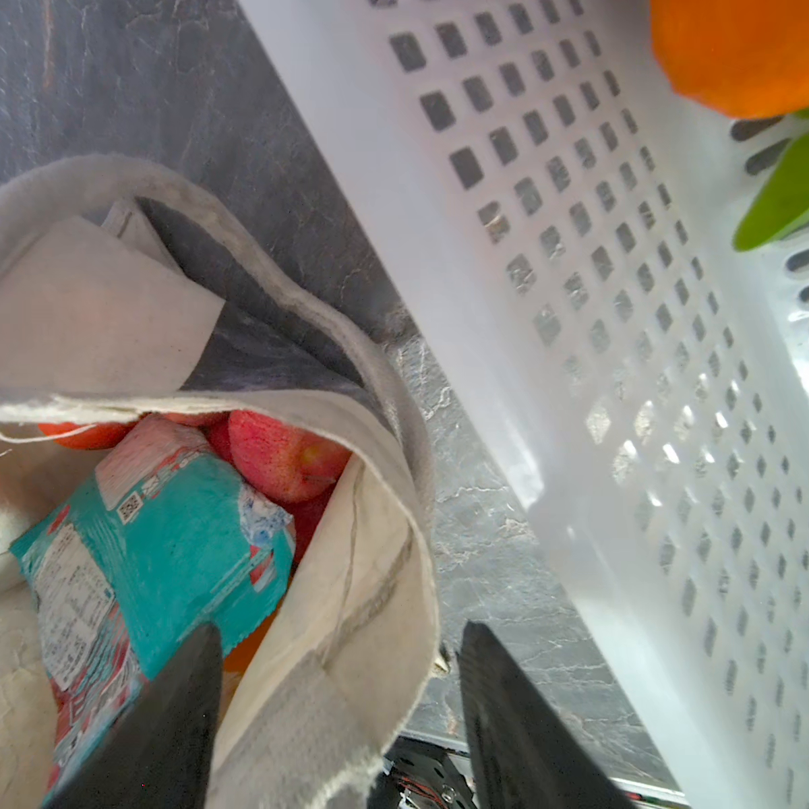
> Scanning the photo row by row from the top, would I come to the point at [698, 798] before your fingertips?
No
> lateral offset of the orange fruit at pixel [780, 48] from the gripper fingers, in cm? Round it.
Right 8 centimeters
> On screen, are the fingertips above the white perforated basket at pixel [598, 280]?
No
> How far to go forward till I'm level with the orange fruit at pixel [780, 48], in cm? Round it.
3 centimeters
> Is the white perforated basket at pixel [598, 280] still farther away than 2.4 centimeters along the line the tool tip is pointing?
Yes
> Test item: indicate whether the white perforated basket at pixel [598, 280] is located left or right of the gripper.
Right
